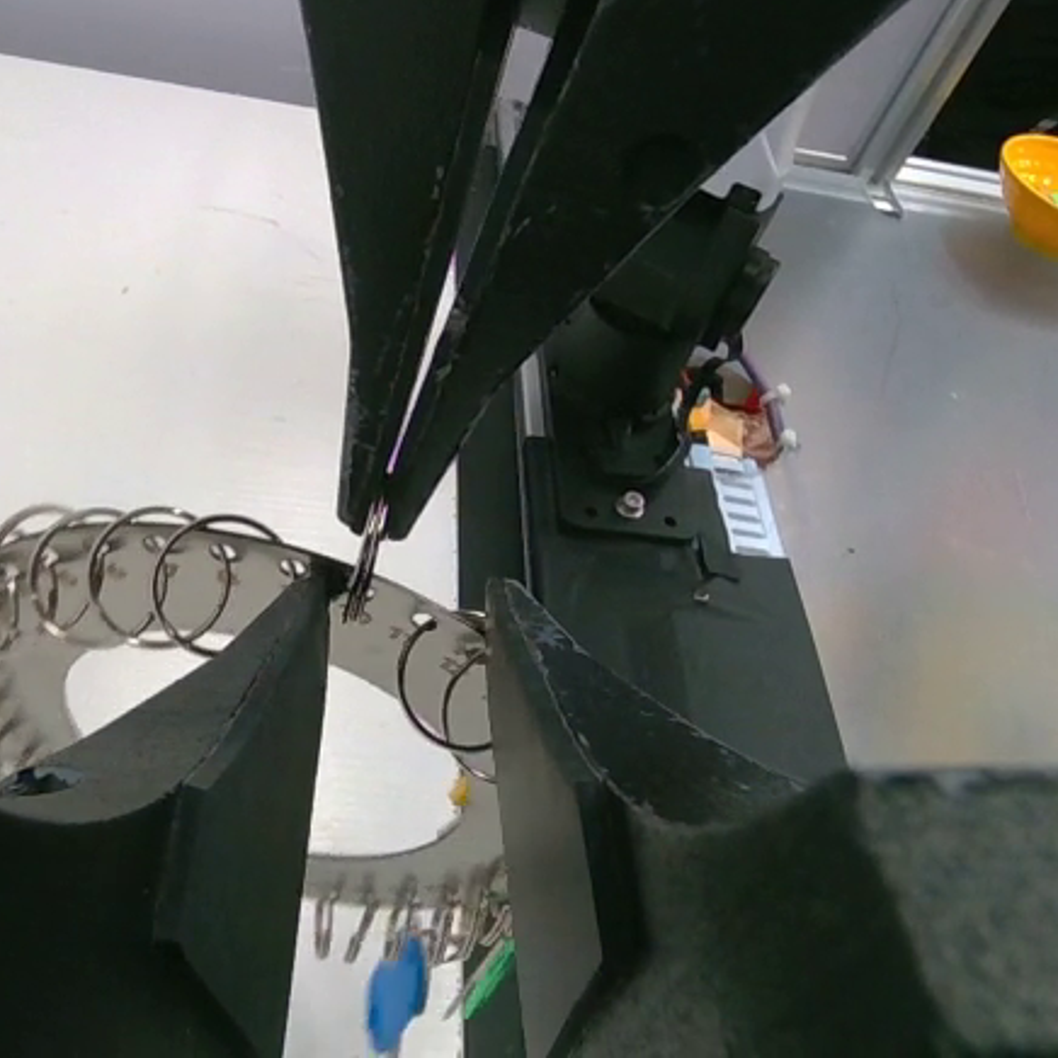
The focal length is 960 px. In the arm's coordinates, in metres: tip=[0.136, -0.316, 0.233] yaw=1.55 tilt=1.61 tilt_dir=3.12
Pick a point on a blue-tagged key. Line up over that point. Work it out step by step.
Blue-tagged key: pixel (384, 1022)
Going straight down, the gripper lands at: (402, 600)
Error right in the picture ≈ 0.031 m
Error up in the picture ≈ -0.013 m
Picture right, in the arm's axes = (cos(yaw), sin(yaw)) = (cos(1.55), sin(1.55)) = (0.021, 1.000)
Picture up, in the arm's axes = (-sin(yaw), cos(yaw)) = (-1.000, 0.021)
Move = error right × picture right + error up × picture up = 0.031 × (0.021, 1.000) + (-0.013) × (-1.000, 0.021) = (0.014, 0.031) m
New position = tip + move = (0.136, -0.316) + (0.014, 0.031) = (0.150, -0.285) m
Length of the move = √(0.014² + 0.031²) = 0.034 m
Lined up to begin with (within 0.02 m)? 0.034 ≥ 0.02, so no
